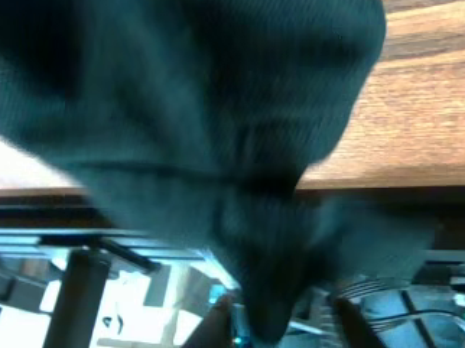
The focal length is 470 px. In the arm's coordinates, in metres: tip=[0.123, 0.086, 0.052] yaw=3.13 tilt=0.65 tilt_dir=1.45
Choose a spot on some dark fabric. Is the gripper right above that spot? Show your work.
Dark fabric: pixel (140, 22)
Spot straight below the gripper: (308, 101)
Gap right in the image: about -0.039 m
Gap up in the image: about 0.021 m
Image right, in the arm's axes = (cos(yaw), sin(yaw)) = (cos(3.13), sin(3.13)) = (-1.000, 0.012)
Image up, in the arm's axes = (-sin(yaw), cos(yaw)) = (-0.012, -1.000)
Move = gap right * image right + gap up * image up = -0.039 * (-1.000, 0.012) + 0.021 * (-0.012, -1.000) = (0.039, -0.021) m
Target = tip + move = (0.123, 0.086) + (0.039, -0.021) = (0.162, 0.065) m
Distance to move = sqrt(0.039^2 + (-0.021)^2) = 0.044 m
Lined up (within 0.02 m)? 0.044 >= 0.02, so no
